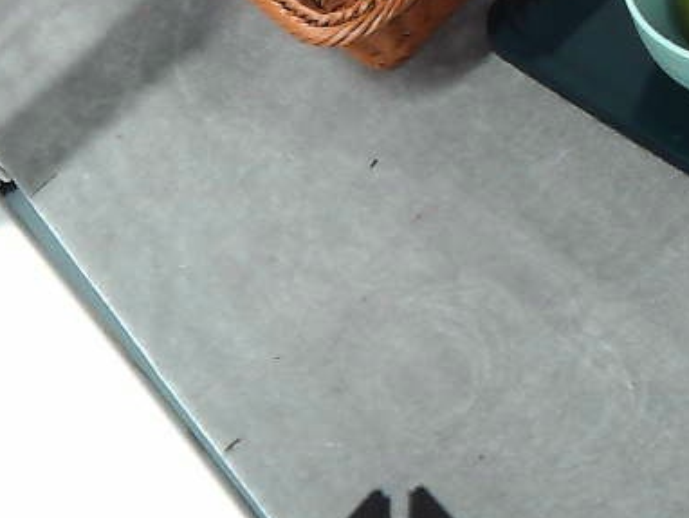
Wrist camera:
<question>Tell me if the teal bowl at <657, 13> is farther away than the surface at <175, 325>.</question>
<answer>No.</answer>
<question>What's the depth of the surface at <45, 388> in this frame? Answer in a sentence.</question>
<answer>It's about 43.6 centimeters away.</answer>
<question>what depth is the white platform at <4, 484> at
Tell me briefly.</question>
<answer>41.6 centimeters.</answer>
